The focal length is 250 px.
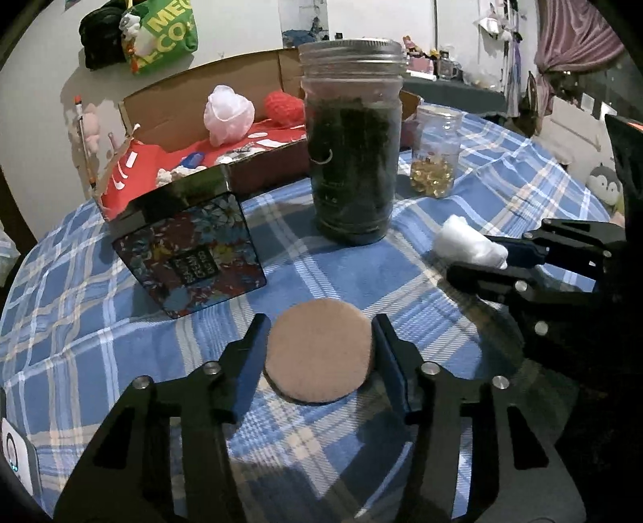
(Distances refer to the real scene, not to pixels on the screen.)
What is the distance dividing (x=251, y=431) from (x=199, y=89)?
44.8cm

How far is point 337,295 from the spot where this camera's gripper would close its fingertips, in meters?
0.02

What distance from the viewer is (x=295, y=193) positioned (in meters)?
0.21

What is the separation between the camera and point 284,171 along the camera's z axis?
0.21 metres

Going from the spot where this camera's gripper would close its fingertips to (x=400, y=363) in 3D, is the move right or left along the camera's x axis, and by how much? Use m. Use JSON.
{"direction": "right", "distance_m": 0.029}

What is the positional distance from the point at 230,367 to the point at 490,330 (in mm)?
130

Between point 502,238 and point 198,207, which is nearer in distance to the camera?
point 198,207

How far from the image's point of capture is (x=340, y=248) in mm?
163

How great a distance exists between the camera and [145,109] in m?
0.27

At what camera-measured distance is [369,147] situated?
0.12 meters

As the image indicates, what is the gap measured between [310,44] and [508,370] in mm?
189

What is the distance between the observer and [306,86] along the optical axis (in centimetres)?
10.7

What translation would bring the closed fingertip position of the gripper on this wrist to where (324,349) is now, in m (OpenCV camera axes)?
(0.003, 0.007, -0.025)

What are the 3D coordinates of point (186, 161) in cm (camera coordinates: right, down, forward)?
(-16.7, -12.0, 26.3)

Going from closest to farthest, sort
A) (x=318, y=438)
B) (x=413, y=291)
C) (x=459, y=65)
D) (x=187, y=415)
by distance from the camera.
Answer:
(x=187, y=415)
(x=318, y=438)
(x=413, y=291)
(x=459, y=65)

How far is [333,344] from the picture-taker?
0.11 metres

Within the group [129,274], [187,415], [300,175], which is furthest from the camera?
[300,175]

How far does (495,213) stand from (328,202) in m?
0.16

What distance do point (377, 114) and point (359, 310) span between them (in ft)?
0.32

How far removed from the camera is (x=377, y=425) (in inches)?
3.38

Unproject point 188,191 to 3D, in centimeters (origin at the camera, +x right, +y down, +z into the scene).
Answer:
(-6.4, -3.2, 10.6)

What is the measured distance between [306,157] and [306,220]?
70 millimetres

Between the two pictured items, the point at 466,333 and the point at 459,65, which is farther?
the point at 459,65

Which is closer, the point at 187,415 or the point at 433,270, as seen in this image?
the point at 187,415

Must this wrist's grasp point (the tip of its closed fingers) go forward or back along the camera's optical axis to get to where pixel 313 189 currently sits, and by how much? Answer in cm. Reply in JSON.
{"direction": "forward", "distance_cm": 2.4}

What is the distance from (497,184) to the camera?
0.21 meters

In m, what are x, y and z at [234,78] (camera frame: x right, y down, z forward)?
(-0.143, -0.302, 0.323)
